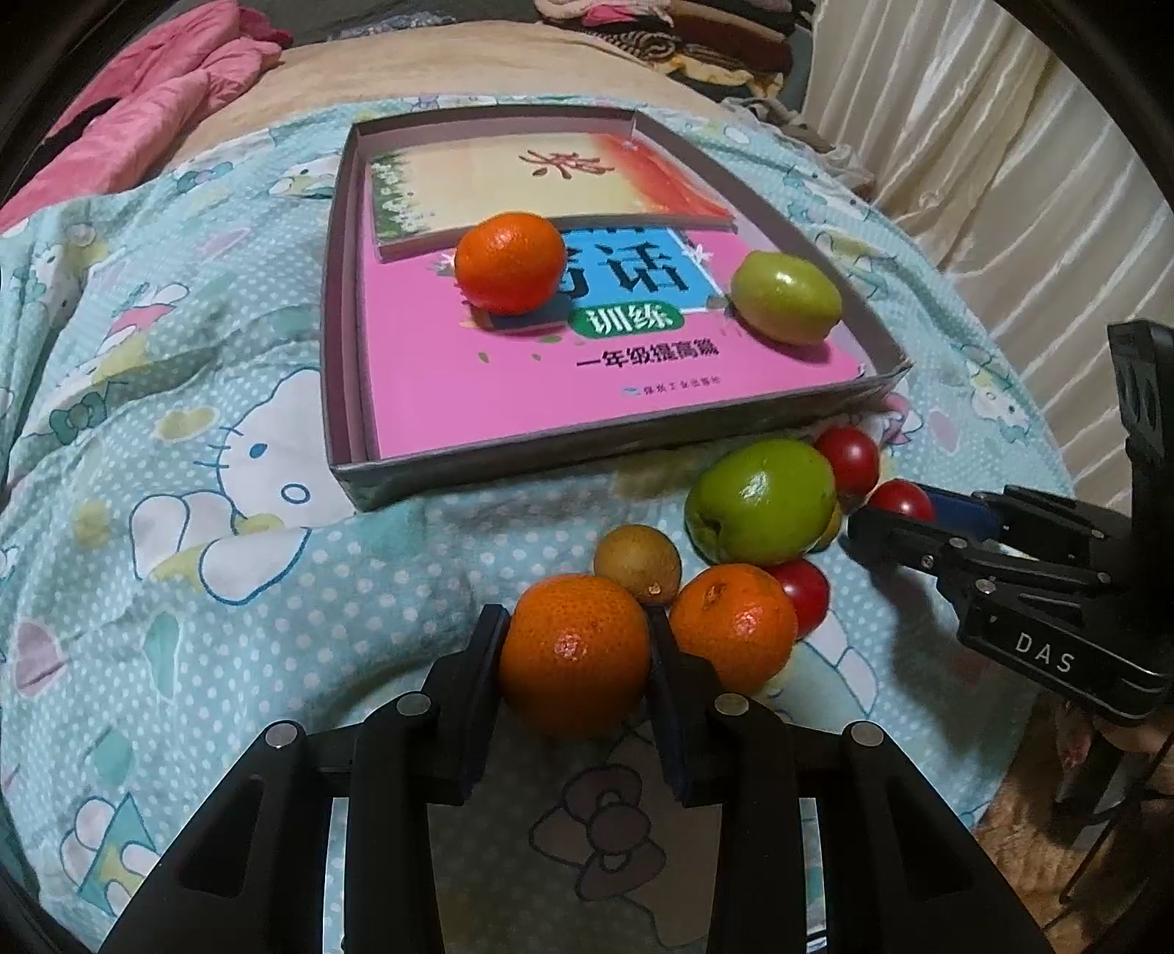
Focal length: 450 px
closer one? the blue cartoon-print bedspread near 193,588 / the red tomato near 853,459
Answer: The closer one is the blue cartoon-print bedspread.
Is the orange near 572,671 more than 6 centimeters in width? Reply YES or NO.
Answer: NO
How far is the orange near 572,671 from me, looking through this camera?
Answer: 3.5 inches.
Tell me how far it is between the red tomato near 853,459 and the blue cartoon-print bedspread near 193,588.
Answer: roughly 8.9 inches
